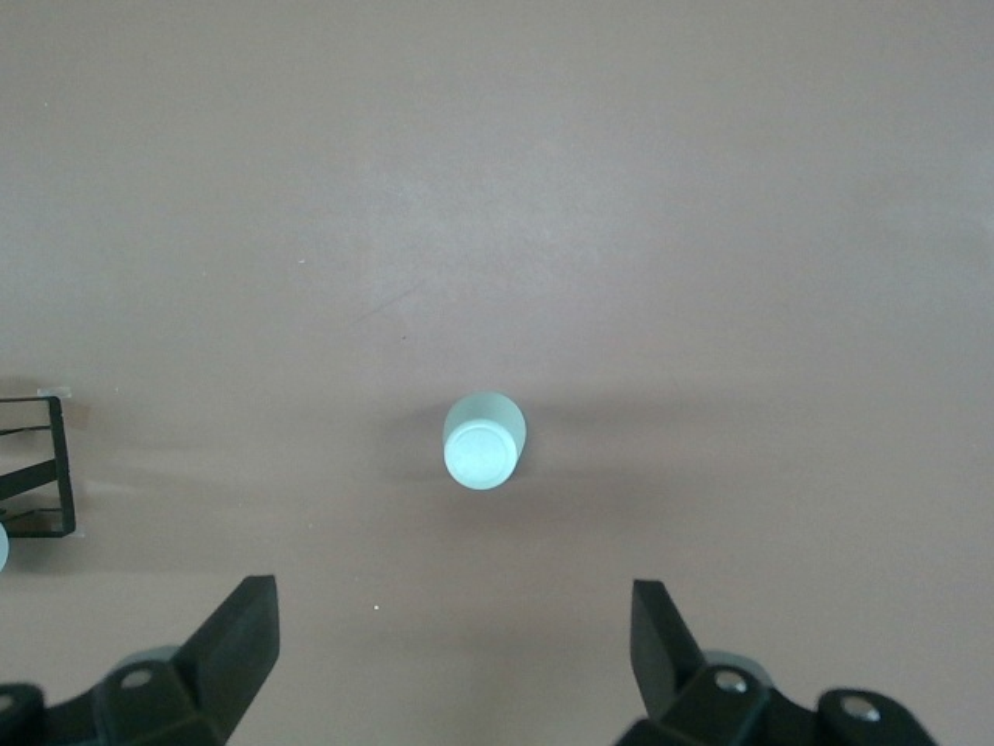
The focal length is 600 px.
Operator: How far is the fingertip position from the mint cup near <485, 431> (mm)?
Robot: Estimated at 292 mm.
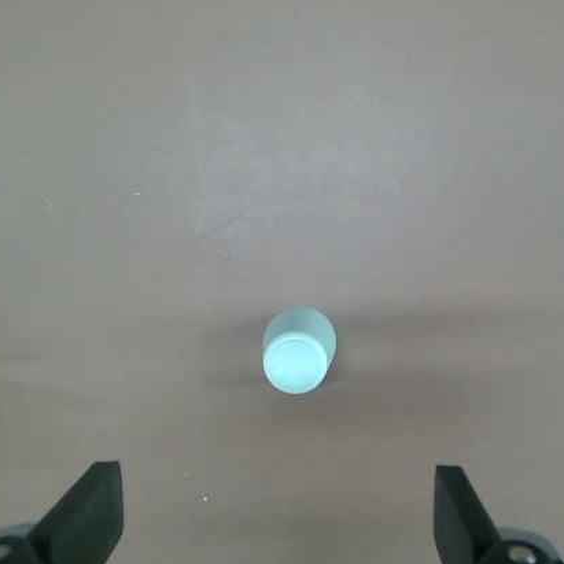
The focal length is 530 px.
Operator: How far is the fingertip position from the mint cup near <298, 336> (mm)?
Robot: Estimated at 293 mm.
